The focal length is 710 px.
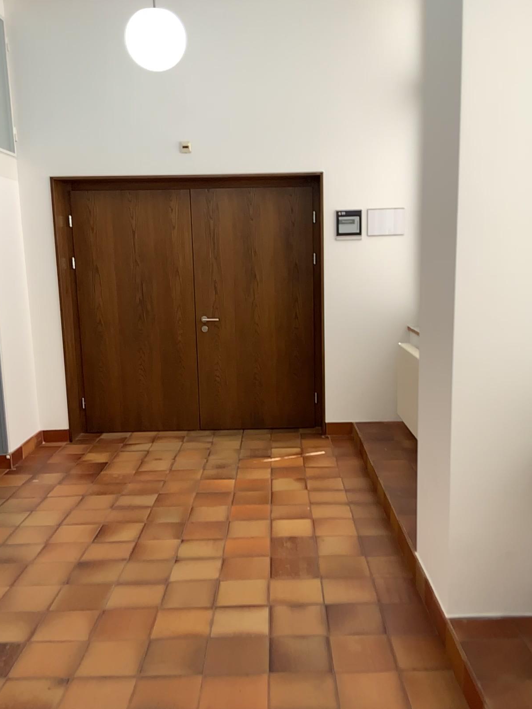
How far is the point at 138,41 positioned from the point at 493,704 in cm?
391

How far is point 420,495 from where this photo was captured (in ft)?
9.68

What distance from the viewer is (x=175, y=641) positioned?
286 cm

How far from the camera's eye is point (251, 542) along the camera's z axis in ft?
12.5

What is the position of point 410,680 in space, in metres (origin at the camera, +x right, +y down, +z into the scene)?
(0.53, 1.20, 2.56)

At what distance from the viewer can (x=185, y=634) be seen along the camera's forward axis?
290cm

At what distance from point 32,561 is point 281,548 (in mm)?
1280

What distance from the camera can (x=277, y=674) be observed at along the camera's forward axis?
103 inches

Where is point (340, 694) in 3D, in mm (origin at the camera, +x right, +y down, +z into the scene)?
(268, 1217, 2495)

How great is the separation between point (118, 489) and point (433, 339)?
2635 millimetres

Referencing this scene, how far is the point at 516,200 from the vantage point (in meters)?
2.58

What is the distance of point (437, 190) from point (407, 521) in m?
1.99

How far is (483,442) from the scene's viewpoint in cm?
273

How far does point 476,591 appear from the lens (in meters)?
2.82

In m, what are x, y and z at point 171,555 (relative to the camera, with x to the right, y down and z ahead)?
(-0.49, 1.05, 3.66)

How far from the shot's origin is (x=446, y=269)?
2.73m

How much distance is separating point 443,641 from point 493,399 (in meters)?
0.98
